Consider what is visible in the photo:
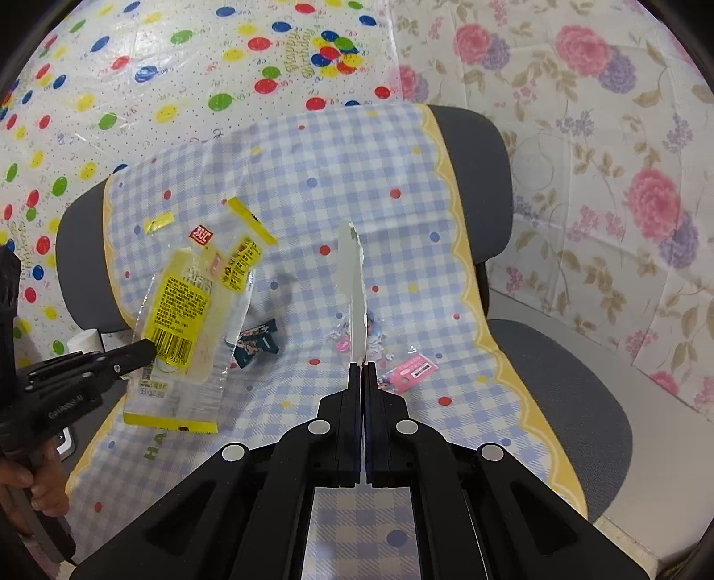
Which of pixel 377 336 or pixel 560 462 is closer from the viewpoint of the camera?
pixel 560 462

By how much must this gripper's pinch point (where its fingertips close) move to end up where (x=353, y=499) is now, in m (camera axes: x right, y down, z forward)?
(-0.007, 0.122, 0.054)

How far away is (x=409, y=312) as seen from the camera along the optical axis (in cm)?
39.5

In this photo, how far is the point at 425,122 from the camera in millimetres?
347

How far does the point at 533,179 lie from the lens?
39.9cm

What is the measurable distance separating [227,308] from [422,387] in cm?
22.4

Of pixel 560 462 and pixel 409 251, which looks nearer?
pixel 560 462

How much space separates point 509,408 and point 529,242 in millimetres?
360

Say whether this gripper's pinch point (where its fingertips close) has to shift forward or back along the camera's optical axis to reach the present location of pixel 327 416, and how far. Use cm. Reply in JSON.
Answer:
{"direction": "back", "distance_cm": 4.3}

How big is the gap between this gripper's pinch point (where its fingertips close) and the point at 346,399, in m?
0.036

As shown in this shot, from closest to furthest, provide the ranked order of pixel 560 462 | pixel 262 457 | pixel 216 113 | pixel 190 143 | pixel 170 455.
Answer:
pixel 262 457 → pixel 560 462 → pixel 170 455 → pixel 190 143 → pixel 216 113

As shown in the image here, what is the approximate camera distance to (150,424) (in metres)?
0.156

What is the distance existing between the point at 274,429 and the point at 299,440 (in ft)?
0.697

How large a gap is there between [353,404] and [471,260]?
0.364m

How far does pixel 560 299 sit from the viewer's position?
16.88 inches

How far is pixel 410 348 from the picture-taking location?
0.366 m

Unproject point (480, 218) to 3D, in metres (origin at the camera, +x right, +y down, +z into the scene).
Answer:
(0.183, -0.131, 0.376)

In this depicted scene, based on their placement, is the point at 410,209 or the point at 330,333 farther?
the point at 330,333

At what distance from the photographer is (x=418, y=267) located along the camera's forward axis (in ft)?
1.277

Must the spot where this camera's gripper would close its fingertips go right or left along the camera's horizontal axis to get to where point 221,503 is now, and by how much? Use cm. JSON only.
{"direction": "left", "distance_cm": 3.2}

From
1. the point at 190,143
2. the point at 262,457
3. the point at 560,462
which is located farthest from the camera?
the point at 190,143

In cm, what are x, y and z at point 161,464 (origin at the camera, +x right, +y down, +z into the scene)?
(-21.6, 17.4, 20.3)

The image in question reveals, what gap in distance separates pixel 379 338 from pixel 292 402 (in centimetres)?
15.6

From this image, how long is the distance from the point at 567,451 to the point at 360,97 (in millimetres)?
776

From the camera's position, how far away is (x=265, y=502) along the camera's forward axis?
0.153 feet

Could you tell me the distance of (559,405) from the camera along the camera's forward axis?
0.226 meters

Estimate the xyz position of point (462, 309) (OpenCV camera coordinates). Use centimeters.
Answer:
(14.9, 0.7, 38.5)
